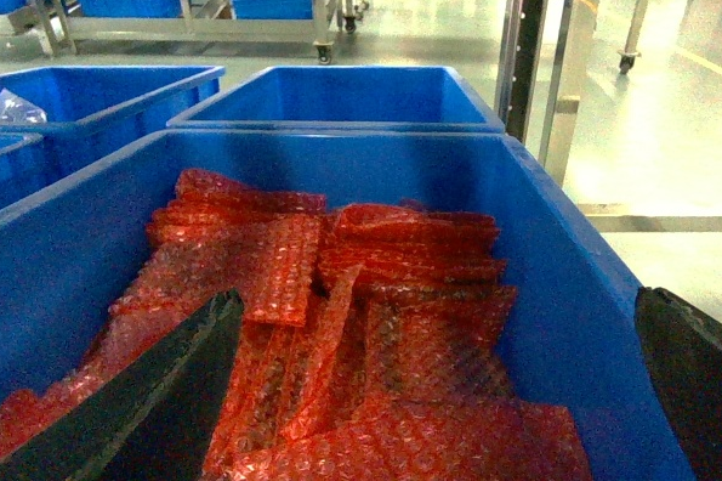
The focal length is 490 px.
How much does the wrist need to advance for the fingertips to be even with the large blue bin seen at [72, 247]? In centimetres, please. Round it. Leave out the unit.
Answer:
19
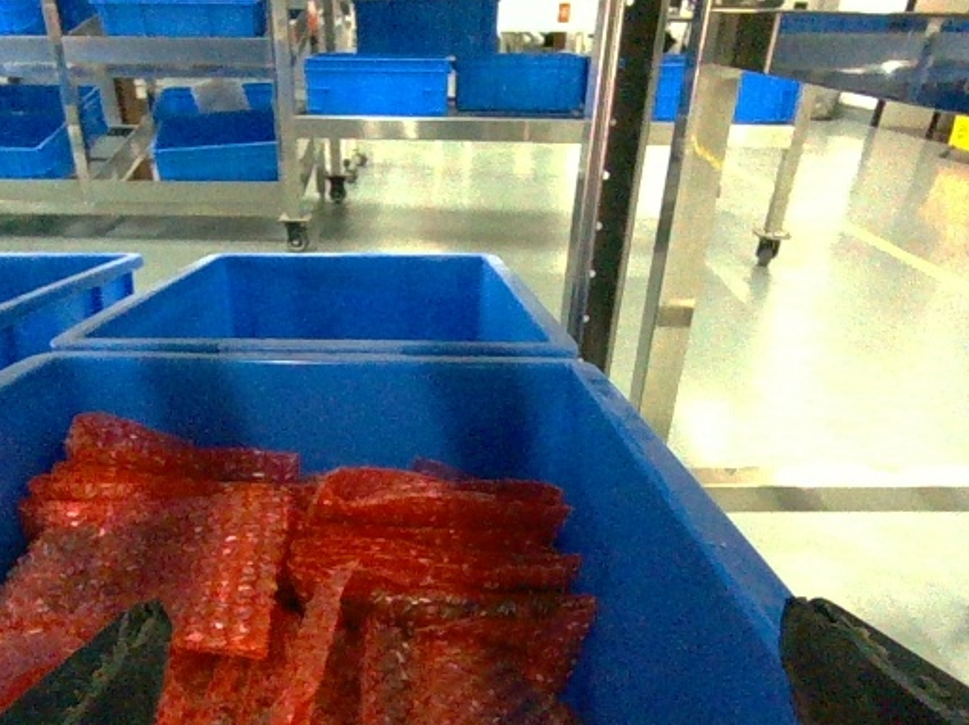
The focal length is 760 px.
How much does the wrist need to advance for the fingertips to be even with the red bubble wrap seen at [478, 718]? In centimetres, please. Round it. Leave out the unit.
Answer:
15
